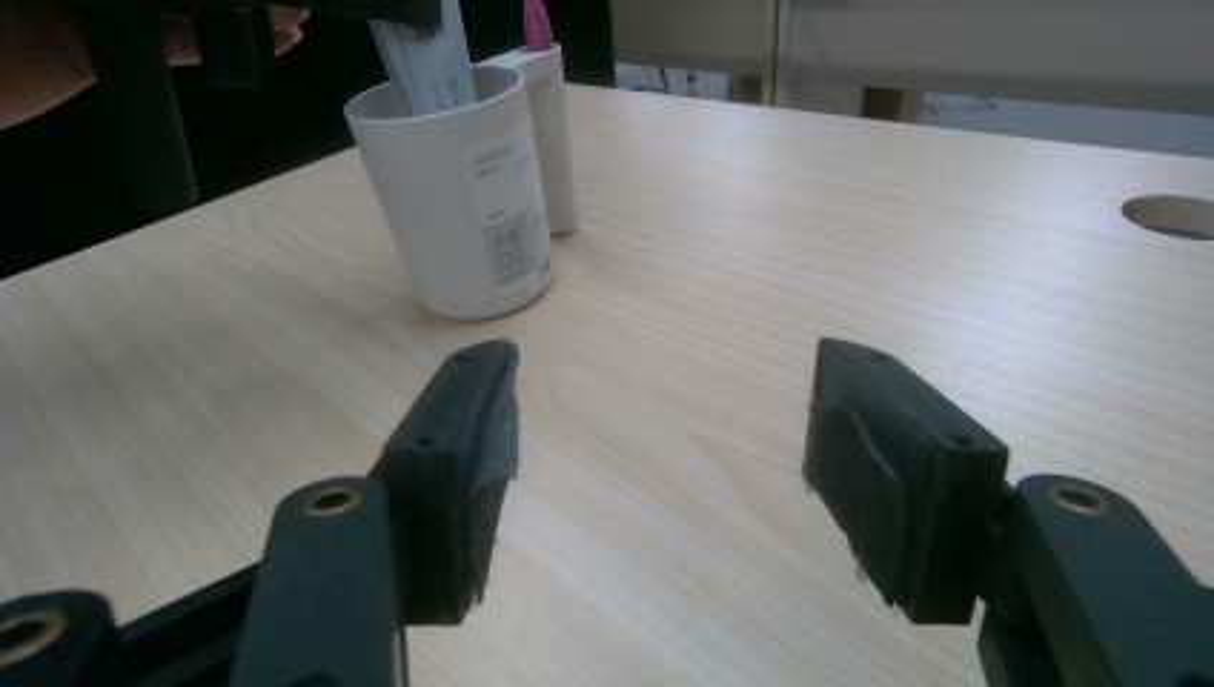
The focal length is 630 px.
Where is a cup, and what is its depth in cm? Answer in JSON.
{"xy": [465, 201], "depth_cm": 25.1}
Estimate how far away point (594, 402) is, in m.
0.238
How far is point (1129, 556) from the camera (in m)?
0.057
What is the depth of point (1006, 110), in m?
2.008
